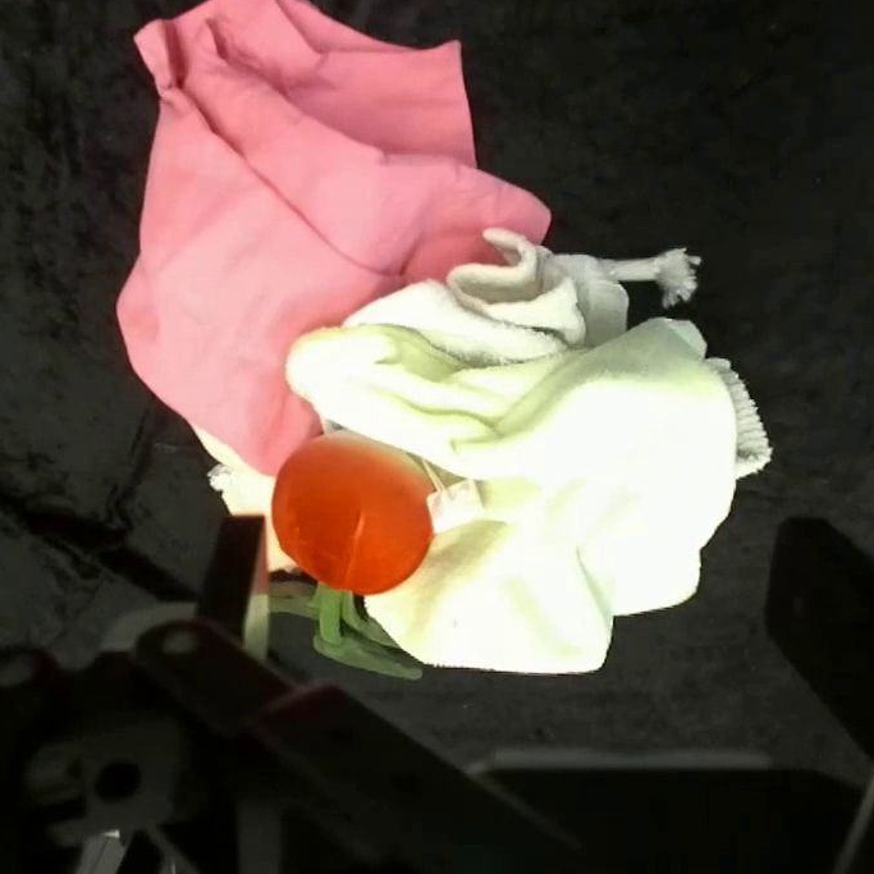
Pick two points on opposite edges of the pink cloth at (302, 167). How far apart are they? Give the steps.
Real size ≈ 21.0 cm
Endpoints: (121, 327), (444, 43)
Size in the image = √((444 − 121)² + (327 − 43)²) = 430 px
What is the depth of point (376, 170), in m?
0.40
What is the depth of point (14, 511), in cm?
59.4
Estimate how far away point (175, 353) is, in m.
0.45
